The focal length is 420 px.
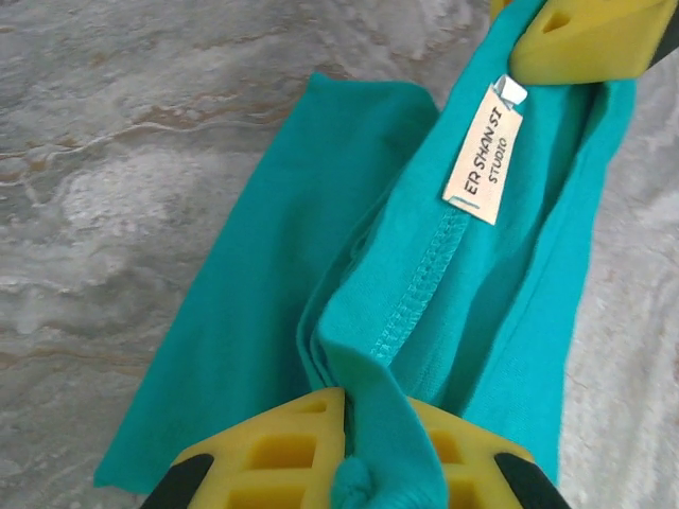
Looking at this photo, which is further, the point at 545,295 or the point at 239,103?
the point at 239,103

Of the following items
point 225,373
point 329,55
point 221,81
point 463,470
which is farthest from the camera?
point 329,55

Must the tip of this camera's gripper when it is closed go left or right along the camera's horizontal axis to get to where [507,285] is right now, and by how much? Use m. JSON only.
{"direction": "right", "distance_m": 0.042}

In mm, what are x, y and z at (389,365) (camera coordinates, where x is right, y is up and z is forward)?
(11, -27, 101)

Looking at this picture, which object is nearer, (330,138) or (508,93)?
(508,93)

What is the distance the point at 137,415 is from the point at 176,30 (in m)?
0.19

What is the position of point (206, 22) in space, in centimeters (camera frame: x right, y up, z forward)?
(-7.5, 12.5, 22.2)

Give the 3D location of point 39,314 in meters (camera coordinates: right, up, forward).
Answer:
(-0.111, -0.022, 0.150)

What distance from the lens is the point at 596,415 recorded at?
218 mm

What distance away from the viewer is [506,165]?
11.6cm

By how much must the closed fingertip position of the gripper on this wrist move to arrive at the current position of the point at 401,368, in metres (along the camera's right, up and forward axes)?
(0.012, 0.008, 0.008)

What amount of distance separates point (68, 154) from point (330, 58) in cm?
14.8

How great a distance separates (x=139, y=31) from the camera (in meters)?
0.21

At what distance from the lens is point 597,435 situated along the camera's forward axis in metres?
0.21

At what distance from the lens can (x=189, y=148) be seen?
193 millimetres

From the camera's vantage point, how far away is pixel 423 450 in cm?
6.2

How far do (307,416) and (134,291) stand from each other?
11.8cm

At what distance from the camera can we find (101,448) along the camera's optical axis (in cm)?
14.3

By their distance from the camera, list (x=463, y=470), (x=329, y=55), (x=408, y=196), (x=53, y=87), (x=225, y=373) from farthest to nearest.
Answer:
1. (x=329, y=55)
2. (x=53, y=87)
3. (x=225, y=373)
4. (x=408, y=196)
5. (x=463, y=470)

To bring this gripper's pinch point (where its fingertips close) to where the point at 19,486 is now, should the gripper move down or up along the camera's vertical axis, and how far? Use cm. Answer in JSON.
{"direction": "down", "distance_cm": 3.9}

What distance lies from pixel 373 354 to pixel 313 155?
0.13 meters

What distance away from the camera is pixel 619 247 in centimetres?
27.1

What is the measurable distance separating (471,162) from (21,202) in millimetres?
168

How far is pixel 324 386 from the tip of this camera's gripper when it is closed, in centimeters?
0.8

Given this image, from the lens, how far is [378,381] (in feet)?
0.26

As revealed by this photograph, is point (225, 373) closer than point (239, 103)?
Yes

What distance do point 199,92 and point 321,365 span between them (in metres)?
0.17
